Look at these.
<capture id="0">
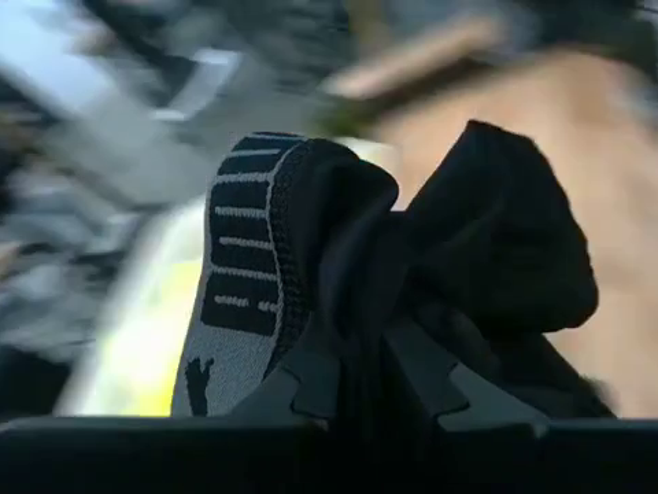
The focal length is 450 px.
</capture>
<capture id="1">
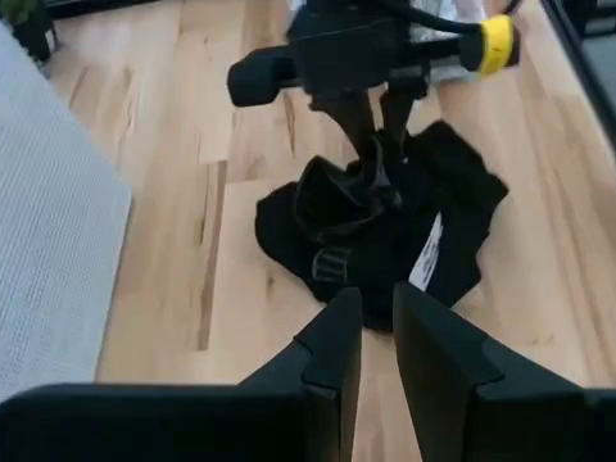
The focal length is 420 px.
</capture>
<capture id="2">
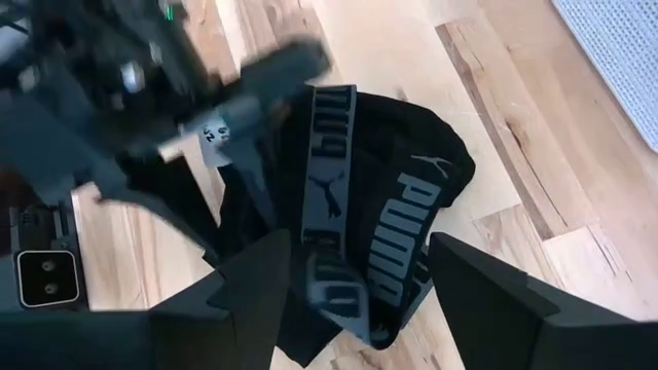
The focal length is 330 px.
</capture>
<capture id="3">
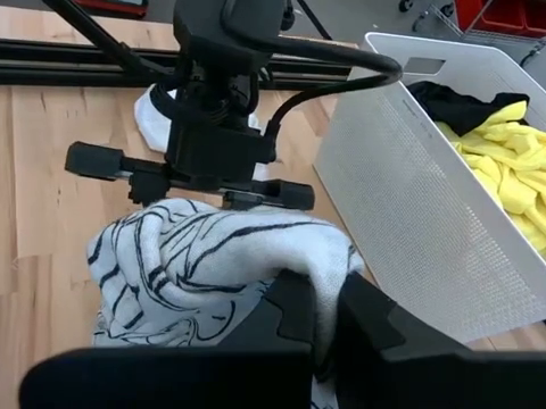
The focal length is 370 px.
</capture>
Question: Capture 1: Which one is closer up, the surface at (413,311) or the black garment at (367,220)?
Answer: The surface at (413,311).

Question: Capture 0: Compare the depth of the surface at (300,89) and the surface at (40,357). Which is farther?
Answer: The surface at (300,89).

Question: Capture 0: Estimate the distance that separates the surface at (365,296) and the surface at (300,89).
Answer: 287.8cm.

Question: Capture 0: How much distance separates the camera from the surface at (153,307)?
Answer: 45.8cm.

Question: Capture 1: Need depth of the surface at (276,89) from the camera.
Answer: 27.6cm.

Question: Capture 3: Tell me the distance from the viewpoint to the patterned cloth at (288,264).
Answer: 9.3cm.

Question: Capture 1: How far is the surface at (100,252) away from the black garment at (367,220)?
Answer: 23.4cm.

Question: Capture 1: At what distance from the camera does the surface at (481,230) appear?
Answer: 32.9cm.

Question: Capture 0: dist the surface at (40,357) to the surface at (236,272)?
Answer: 270.9cm.

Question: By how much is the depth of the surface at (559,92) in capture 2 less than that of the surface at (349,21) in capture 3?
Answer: 246.9cm.

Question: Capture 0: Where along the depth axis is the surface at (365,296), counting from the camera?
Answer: 9.5cm.

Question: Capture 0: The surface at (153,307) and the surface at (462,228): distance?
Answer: 41.6cm.

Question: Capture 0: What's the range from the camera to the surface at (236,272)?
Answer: 11.3cm.

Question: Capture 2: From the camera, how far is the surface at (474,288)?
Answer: 7.9cm.

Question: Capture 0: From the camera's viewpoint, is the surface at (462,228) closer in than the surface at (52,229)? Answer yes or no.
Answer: Yes.

